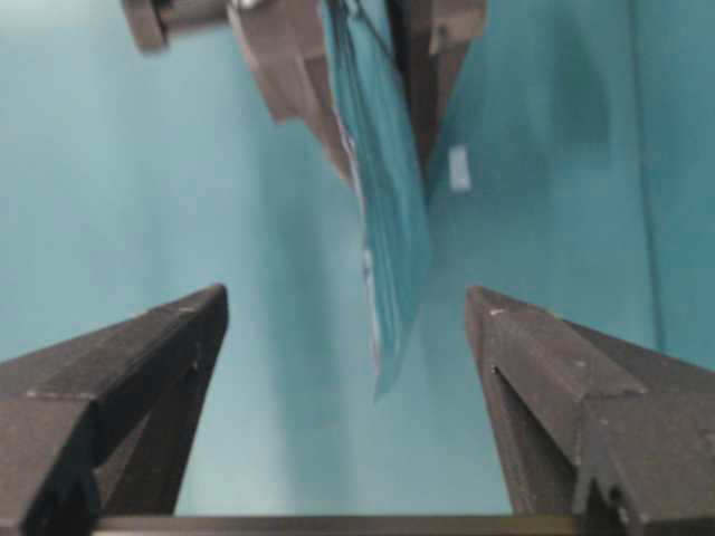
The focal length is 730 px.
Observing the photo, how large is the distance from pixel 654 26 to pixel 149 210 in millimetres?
248

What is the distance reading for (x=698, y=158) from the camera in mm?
338

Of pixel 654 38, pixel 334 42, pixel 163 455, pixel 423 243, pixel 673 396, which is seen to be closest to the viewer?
pixel 673 396

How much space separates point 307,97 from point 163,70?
118 mm

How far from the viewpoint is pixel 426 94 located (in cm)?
25.4

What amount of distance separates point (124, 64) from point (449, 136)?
6.05 inches

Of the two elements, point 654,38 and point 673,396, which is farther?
point 654,38

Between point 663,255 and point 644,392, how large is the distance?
276 mm

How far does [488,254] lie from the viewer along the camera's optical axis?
0.341 m

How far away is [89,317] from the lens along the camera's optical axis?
34.4cm

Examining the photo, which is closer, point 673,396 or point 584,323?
point 673,396

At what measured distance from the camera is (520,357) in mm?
114

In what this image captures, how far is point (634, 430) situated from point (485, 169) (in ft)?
0.881

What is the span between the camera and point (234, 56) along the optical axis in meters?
0.334

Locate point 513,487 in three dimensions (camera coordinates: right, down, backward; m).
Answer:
(0.027, 0.035, -0.123)

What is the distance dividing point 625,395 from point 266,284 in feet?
0.867

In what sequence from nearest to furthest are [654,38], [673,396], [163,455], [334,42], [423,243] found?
[673,396] < [163,455] < [334,42] < [423,243] < [654,38]

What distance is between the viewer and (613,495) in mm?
81

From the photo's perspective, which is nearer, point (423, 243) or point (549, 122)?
point (423, 243)

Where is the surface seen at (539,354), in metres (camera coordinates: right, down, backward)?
(0.027, 0.011, -0.106)

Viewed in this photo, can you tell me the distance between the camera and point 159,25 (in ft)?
0.757

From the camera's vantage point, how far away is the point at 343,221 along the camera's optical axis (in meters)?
0.340

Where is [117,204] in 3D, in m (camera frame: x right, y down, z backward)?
(-0.110, -0.035, -0.340)
